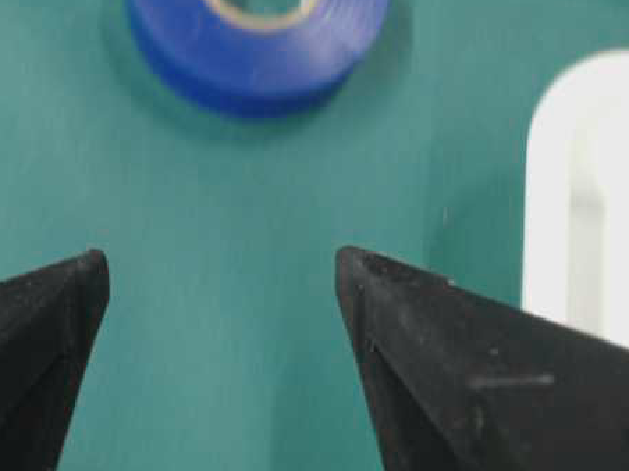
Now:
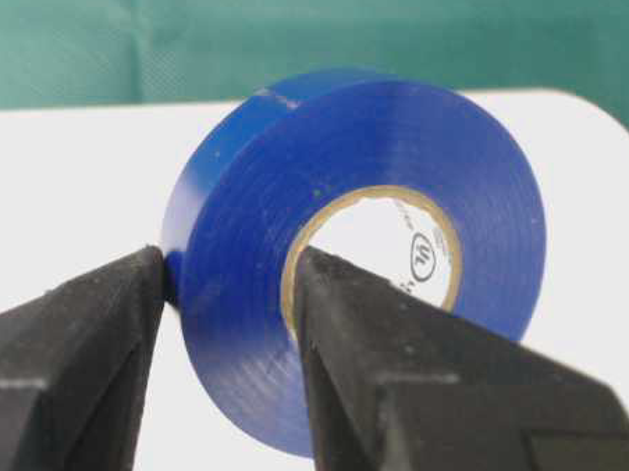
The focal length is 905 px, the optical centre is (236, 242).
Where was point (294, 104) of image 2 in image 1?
out of view
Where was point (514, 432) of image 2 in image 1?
on the gripper
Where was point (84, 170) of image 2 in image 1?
out of view
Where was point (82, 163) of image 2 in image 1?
out of view
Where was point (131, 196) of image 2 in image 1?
out of view
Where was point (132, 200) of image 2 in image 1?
out of view
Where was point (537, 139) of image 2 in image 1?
out of view
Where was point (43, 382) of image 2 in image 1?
on the gripper
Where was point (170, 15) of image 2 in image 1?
out of view
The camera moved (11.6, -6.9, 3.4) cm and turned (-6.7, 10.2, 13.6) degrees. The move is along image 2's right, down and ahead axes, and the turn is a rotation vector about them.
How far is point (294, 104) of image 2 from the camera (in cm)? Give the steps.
Same point in image 1: out of view, so can't triangulate
Depth ≈ 13.6 cm
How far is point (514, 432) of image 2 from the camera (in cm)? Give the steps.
Same point in image 1: it moves with the camera, so can't triangulate
Depth ≈ 8.0 cm
